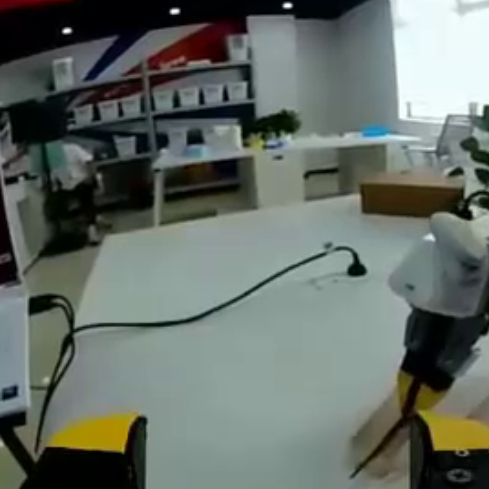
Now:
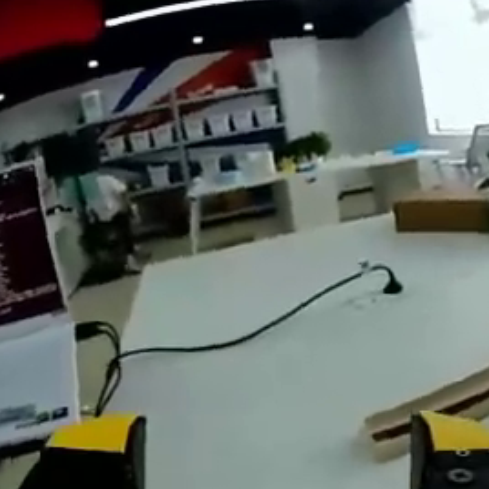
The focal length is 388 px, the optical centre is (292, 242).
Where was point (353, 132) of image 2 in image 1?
[323, 112]
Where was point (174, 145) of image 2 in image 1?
[142, 115]
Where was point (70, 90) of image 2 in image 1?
[41, 56]
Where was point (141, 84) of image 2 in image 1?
[113, 54]
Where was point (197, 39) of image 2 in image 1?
[175, 10]
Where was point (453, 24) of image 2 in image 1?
[434, 14]
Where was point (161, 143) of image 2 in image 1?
[129, 113]
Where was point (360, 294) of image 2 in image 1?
[322, 275]
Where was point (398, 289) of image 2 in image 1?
[362, 271]
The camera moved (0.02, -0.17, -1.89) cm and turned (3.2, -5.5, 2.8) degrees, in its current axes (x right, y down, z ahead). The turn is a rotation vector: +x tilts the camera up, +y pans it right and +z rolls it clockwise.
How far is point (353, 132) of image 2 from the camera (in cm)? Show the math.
Same point in image 1: (323, 112)
Lens distortion: too large to triangulate
Depth ≈ 606.5 cm
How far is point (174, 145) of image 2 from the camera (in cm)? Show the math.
Same point in image 1: (142, 115)
Lens distortion: too large to triangulate
Depth ≈ 549.9 cm
